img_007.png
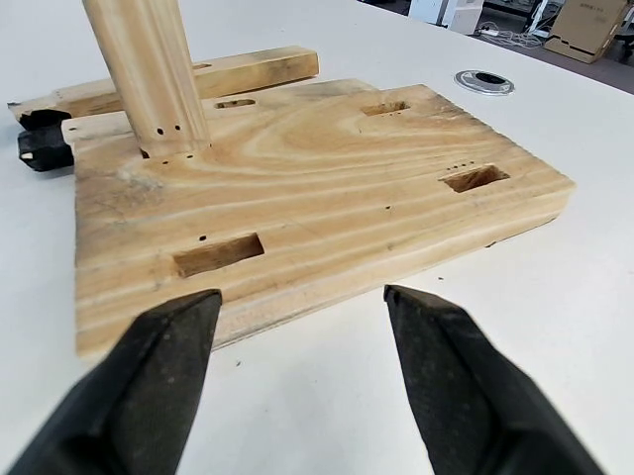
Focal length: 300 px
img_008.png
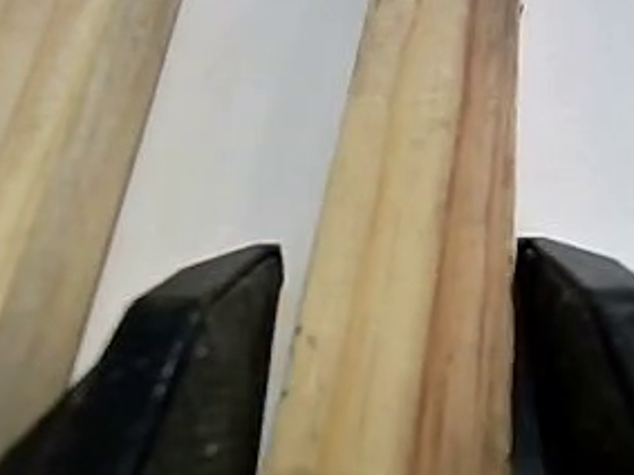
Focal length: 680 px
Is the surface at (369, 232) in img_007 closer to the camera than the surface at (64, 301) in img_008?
No
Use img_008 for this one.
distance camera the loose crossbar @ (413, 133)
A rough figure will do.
Approx. 95 mm
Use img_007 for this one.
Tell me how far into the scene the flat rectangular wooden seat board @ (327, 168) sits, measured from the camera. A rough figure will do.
Approx. 179 mm
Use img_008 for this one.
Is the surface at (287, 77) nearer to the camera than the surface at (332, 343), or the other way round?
The surface at (332, 343)
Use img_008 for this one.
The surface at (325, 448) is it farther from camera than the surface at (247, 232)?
No
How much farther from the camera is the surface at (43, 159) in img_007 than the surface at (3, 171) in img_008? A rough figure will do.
97 mm
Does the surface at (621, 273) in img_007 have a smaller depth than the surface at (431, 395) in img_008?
No
